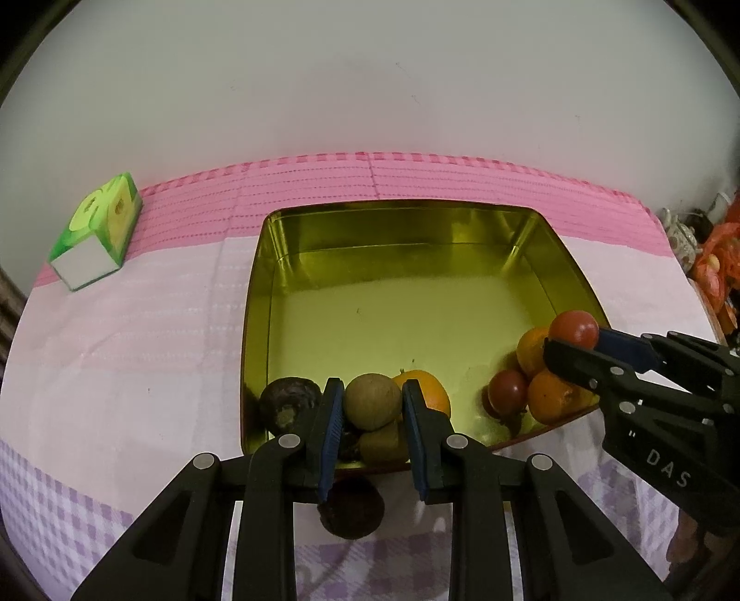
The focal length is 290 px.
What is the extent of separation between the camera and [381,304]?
0.21 metres

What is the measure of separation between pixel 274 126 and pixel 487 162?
0.30m

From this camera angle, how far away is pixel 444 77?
0.25 m

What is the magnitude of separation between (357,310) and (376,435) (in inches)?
4.35

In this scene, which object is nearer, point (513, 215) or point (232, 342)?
point (232, 342)

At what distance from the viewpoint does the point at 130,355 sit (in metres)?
0.17

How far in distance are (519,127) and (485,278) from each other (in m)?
0.28

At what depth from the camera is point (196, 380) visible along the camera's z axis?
6.59 inches

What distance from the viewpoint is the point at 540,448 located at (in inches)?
5.98

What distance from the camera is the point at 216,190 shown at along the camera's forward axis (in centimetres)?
28.9

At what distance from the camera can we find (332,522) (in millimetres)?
110

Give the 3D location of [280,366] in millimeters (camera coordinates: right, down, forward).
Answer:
(-59, 35, 178)

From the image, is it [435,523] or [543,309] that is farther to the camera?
[543,309]

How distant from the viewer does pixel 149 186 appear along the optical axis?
0.30 metres

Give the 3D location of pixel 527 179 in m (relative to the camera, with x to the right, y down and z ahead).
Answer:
(0.229, -0.195, 0.336)

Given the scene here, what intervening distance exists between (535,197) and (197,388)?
430 millimetres

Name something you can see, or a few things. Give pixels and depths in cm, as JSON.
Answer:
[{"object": "round tan-green fruit", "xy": [373, 400], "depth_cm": 10.6}, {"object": "gold tin", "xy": [259, 296], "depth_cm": 17.0}]

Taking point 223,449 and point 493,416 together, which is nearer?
point 223,449
